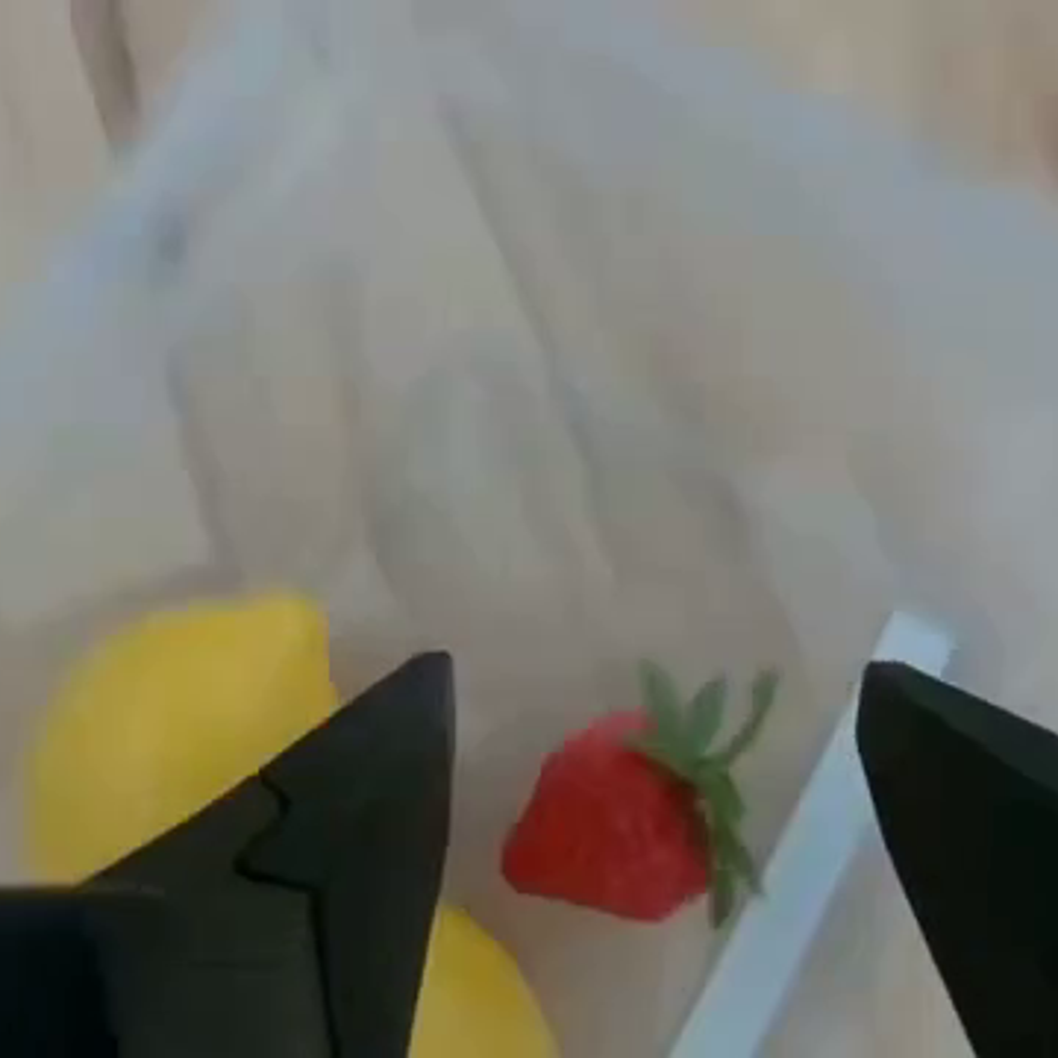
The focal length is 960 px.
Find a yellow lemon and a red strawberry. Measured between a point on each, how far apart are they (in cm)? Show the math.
Yellow lemon: at (195, 692), depth: about 13.4 cm
Red strawberry: at (627, 847), depth: about 15.9 cm
Difference across the image: about 6.9 cm
Depth difference = 15.9 - 13.4 = 2.5 cm
Distance = sqrt(difference across the image^2 + depth difference^2) = sqrt(6.9^2 + 2.5^2) = 7.3 cm
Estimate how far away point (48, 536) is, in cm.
17.8
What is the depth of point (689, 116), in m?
0.19
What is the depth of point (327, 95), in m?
0.19
